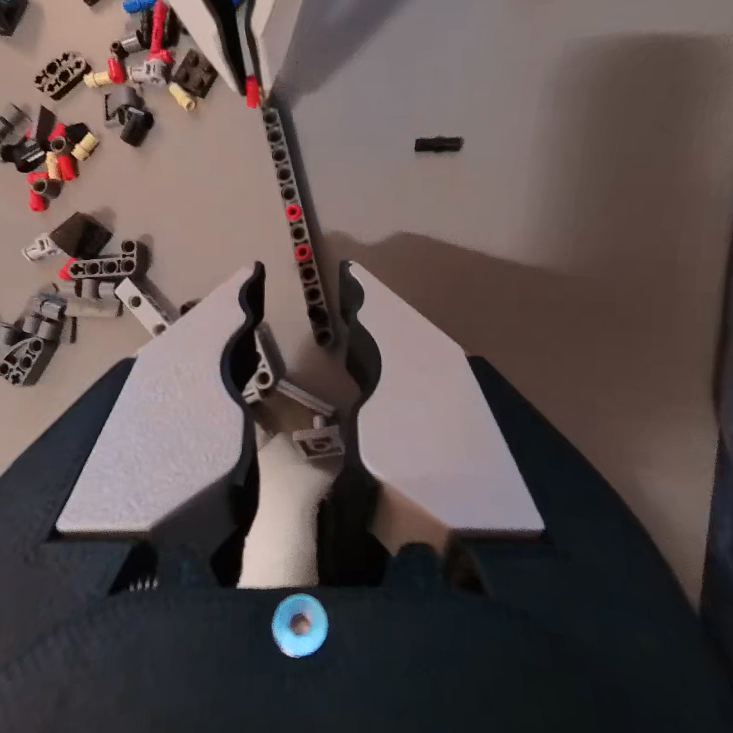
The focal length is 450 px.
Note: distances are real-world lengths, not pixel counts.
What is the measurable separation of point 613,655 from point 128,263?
18.0 centimetres

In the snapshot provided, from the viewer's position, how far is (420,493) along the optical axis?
0.072 meters

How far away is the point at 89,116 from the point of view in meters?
0.172

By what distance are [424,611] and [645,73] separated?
189 mm

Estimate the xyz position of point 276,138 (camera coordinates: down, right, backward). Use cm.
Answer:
(-9.0, -3.6, -16.4)

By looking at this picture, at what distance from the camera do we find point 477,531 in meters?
0.069

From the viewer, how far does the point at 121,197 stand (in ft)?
0.562

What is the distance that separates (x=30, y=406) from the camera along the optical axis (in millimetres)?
175

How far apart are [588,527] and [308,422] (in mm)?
111

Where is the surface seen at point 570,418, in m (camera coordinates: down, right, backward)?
(0.015, 0.065, -0.163)

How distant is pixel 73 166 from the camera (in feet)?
0.565

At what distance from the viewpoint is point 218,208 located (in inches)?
6.66

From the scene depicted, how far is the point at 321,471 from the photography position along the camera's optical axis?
0.553 feet

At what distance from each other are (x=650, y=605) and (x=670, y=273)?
0.429 feet

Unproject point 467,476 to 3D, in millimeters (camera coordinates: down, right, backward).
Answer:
(16, 15, -75)

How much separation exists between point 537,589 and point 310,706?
3.1 centimetres

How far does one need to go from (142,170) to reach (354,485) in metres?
0.167

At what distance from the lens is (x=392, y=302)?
0.112 m
